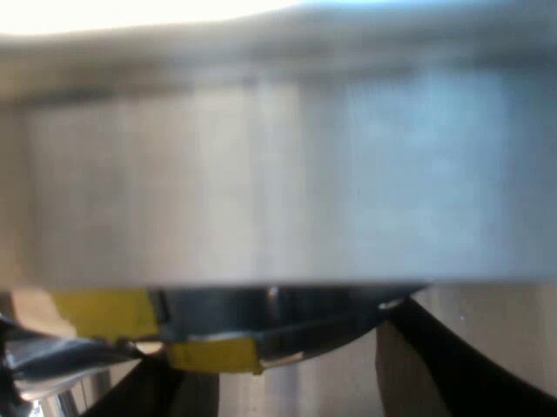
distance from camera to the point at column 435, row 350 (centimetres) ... 9.5
